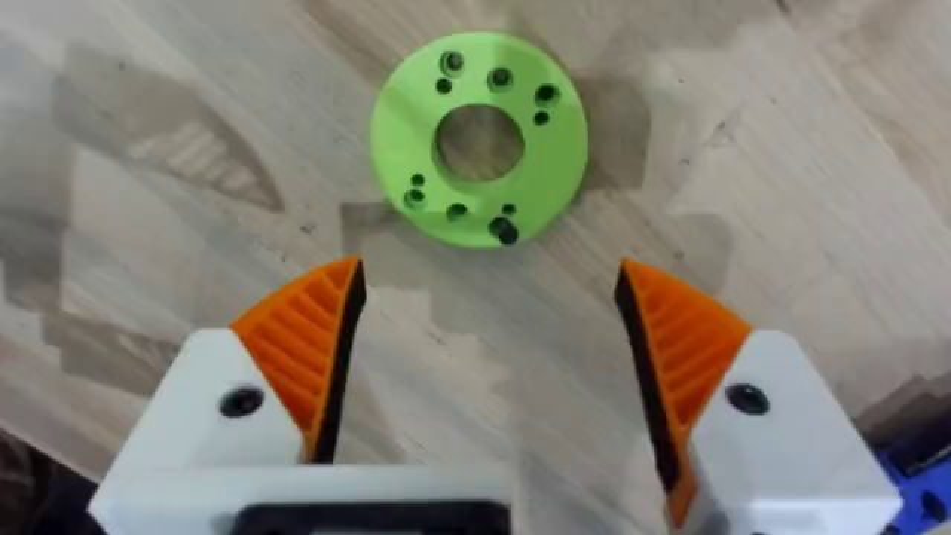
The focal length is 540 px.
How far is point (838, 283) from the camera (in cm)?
25.9
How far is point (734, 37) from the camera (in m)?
0.21
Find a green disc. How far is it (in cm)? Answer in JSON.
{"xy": [480, 67], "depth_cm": 20.6}
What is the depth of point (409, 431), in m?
0.31
